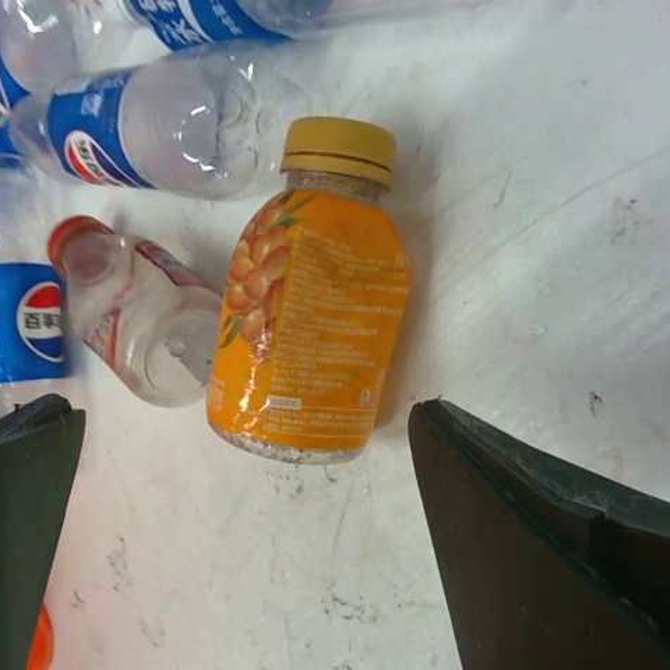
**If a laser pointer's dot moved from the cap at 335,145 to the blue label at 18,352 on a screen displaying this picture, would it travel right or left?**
left

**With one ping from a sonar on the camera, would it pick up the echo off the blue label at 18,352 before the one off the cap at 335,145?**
no

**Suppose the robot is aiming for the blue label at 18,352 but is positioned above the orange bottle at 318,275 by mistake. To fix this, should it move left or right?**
left

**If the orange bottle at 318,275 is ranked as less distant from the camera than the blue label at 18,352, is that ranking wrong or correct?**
correct

